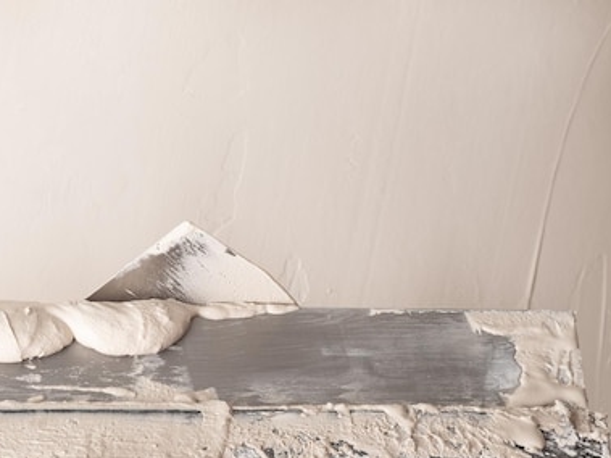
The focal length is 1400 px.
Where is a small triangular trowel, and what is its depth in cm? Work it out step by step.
Location: (192, 273)
Edges: (95, 291), (289, 294)
Size in pixels = √((289 − 95)² + (294 − 291)²) = 194 px
True size ≈ 8.5 cm
Distance = focal length × true size / size in pixels = 1400 × 8.5 / 194 = 61.3 cm
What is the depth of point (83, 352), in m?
0.573
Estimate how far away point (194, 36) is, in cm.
82.5
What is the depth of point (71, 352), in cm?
57.3
